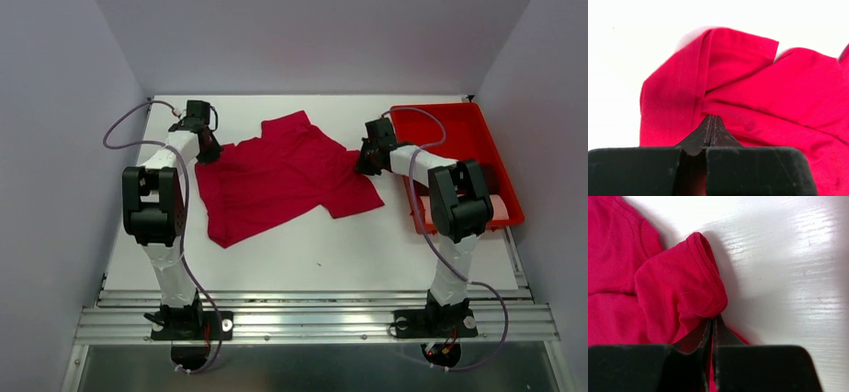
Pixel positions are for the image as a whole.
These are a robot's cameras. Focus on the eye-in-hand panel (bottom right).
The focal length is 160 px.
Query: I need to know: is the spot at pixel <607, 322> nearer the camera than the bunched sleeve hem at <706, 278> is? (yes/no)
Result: no
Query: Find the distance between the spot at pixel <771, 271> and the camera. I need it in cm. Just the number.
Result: 12.9
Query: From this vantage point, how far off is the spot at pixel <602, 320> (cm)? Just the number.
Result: 19.5
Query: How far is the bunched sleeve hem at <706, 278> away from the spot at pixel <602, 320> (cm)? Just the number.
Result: 15.6
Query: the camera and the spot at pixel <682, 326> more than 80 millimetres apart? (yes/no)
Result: yes
